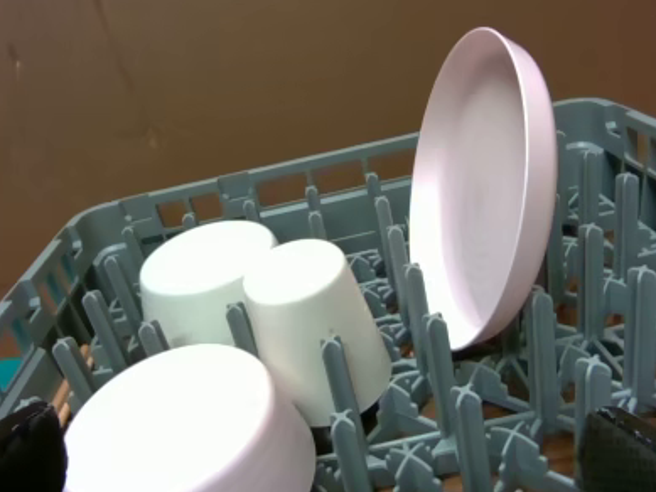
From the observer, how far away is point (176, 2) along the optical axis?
520mm

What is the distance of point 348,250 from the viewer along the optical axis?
1.670 ft

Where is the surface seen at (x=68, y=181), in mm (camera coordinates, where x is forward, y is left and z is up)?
(591, 284, 71)

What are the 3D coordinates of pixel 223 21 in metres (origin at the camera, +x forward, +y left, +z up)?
(0.531, 0.103, 0.221)

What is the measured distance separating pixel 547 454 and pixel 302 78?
415 mm

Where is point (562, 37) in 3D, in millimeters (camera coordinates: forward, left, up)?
(562, -243, 216)

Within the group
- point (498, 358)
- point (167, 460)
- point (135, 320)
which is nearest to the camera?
point (167, 460)

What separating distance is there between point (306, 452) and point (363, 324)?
72mm

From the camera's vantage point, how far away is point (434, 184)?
39.8 centimetres

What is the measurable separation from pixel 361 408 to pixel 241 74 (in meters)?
0.38

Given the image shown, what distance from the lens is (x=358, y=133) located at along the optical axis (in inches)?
23.24

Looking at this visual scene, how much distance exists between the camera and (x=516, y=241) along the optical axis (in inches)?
9.50

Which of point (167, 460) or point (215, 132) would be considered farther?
point (215, 132)

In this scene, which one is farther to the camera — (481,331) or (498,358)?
(498,358)

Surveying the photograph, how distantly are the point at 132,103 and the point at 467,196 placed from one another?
374 millimetres

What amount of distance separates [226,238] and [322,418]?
0.16 meters

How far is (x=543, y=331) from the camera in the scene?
0.896 ft

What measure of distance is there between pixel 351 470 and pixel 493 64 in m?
0.23

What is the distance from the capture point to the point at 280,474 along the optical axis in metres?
0.23

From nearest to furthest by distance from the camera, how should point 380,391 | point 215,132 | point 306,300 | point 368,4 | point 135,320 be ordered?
point 306,300 < point 380,391 < point 135,320 < point 368,4 < point 215,132

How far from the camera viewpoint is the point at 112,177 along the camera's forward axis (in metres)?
0.59

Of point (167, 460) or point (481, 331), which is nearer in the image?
point (167, 460)

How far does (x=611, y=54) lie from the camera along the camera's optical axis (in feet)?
1.88
